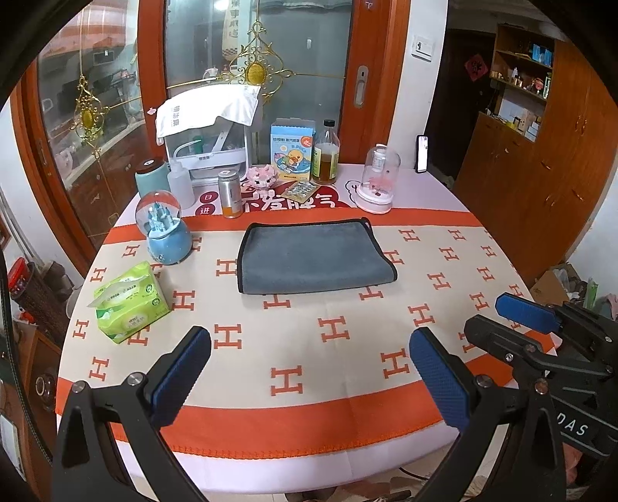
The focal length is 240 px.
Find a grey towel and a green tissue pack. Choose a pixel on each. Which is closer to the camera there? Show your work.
Grey towel: pixel (313, 257), depth ≈ 47.4 cm
Green tissue pack: pixel (129, 303), depth ≈ 30.7 cm
Compare the depths: 30.7 < 47.4
Closer: green tissue pack
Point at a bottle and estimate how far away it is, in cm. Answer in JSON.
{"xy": [326, 155], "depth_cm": 62.5}
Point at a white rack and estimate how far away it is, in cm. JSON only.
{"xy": [211, 135], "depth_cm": 56.3}
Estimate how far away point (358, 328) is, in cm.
38.4
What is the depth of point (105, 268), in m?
0.42
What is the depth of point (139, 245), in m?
0.48
